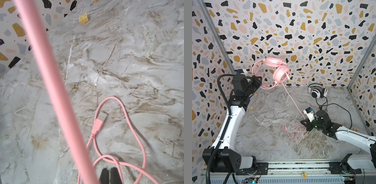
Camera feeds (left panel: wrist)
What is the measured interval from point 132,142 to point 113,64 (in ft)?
0.586

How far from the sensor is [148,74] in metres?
0.264

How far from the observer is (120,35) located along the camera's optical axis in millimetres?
364

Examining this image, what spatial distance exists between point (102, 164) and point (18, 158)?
0.206 m

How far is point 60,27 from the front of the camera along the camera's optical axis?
54.8 cm

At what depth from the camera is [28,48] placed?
0.640 m

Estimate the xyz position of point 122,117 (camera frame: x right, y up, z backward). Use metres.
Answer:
(0.057, -0.044, -0.247)

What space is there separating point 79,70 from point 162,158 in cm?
27.5

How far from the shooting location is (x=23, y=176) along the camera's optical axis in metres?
0.287

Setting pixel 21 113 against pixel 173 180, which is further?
pixel 21 113

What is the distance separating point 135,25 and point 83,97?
22.7 centimetres

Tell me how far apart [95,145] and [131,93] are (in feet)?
0.377

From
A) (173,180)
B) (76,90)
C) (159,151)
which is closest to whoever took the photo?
(173,180)

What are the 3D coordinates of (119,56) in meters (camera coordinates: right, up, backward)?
(0.069, 0.081, -0.328)

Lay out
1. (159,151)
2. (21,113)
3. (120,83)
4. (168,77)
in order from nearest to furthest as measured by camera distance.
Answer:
(159,151), (168,77), (120,83), (21,113)

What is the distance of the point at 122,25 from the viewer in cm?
38.4

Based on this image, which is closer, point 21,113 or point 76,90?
point 76,90

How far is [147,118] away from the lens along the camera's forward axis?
222 mm

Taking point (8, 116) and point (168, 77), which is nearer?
point (168, 77)

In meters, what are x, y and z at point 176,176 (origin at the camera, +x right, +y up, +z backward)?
(0.116, -0.108, -0.165)

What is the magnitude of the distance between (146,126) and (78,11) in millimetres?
502

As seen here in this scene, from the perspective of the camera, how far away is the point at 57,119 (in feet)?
1.052

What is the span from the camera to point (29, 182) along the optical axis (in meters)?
0.274
